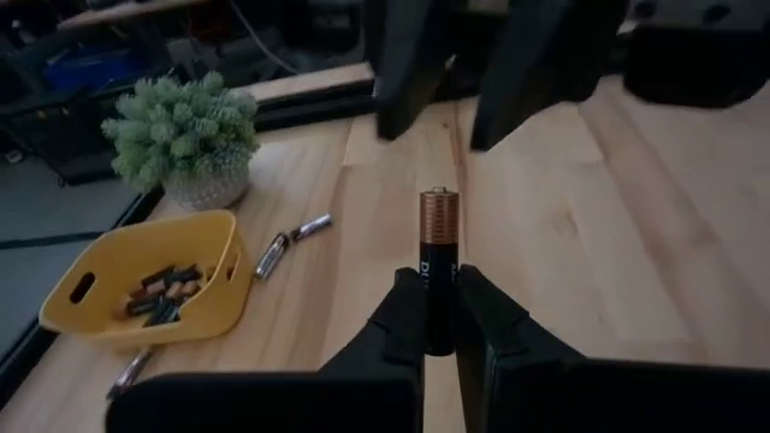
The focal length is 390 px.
The battery @ x=439, y=200 or the yellow bin, farther from camera? Reply in plain English.
The more distant is the yellow bin.
Next: overall length of the battery @ x=439, y=200. Reply in plain English.
It measures roughly 1.6 inches.
